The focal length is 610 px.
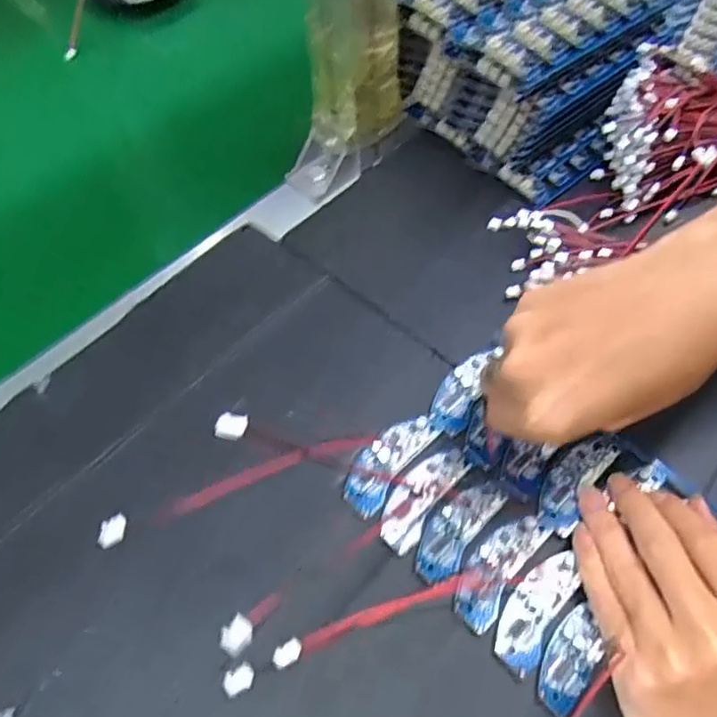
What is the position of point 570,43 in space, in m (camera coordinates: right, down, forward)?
(0.138, -0.202, 0.385)

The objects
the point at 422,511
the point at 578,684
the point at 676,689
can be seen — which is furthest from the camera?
the point at 422,511

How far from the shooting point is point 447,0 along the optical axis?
406 mm

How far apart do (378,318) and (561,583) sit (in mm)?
188

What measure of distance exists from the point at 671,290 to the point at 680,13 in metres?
0.44

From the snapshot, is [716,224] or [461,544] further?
[461,544]

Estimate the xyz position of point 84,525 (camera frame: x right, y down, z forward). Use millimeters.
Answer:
(-136, 84, 325)

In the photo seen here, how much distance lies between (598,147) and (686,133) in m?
0.06

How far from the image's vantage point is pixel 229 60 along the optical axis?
64.5 centimetres

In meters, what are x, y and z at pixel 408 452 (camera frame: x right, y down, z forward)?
(0.028, 0.051, 0.328)

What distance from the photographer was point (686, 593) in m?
0.24

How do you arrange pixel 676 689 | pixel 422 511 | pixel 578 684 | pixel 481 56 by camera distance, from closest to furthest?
pixel 676 689, pixel 578 684, pixel 422 511, pixel 481 56

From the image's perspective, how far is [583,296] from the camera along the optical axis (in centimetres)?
25.1

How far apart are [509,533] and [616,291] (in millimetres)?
135

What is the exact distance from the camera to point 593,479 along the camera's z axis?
0.32 meters

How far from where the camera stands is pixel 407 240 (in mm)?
423

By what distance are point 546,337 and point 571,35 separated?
0.25m

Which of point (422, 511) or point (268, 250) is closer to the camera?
point (422, 511)

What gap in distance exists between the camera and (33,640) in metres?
0.30

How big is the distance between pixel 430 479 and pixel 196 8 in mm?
521

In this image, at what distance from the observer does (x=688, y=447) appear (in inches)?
13.32

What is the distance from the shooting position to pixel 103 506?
0.33 metres

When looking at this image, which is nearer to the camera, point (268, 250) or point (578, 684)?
point (578, 684)
